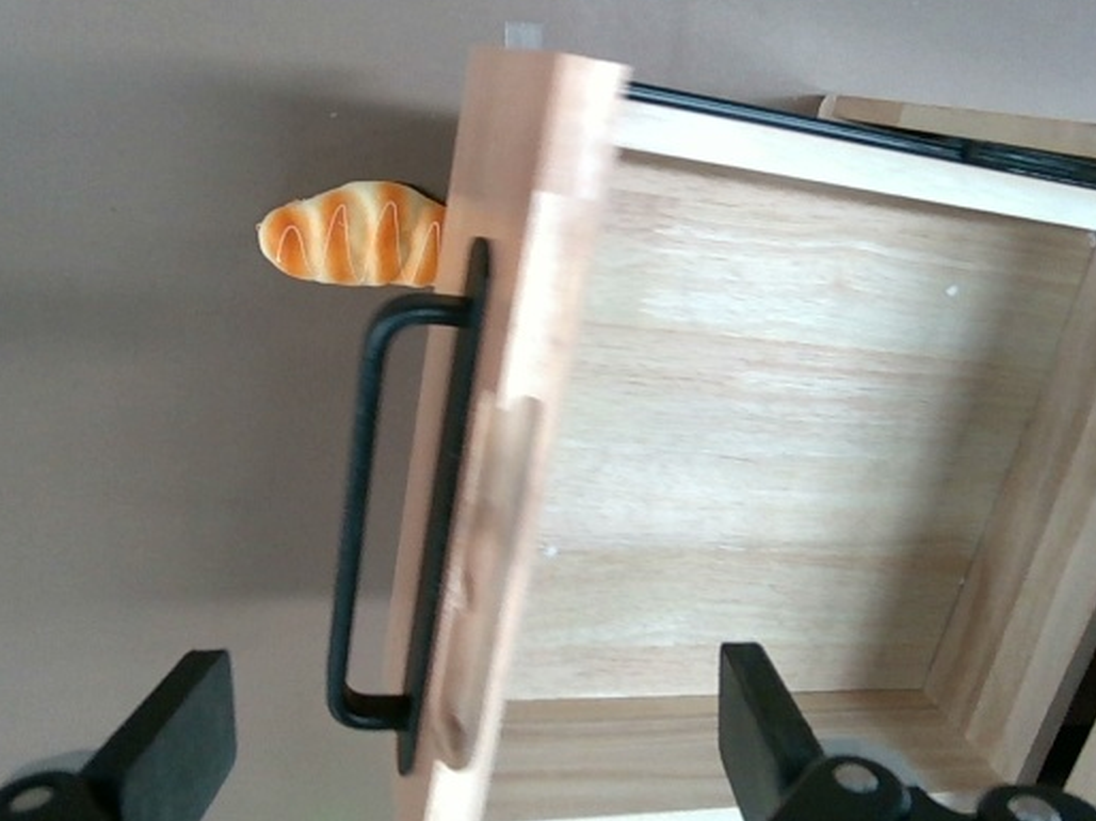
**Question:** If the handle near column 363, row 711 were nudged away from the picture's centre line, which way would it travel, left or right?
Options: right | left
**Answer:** left

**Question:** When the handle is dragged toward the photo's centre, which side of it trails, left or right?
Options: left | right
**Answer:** left

